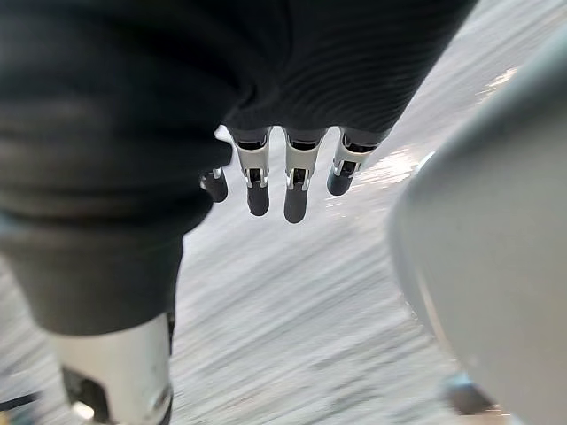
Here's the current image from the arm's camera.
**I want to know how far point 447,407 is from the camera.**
Its depth is about 45.0 cm.

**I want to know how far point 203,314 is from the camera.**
Its depth is about 67.9 cm.

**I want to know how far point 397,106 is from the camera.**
Its depth is about 7.4 cm.

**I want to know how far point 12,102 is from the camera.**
Its depth is about 3.5 cm.

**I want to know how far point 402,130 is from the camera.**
Its depth is about 54.1 cm.

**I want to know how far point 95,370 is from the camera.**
Its depth is about 5.5 cm.

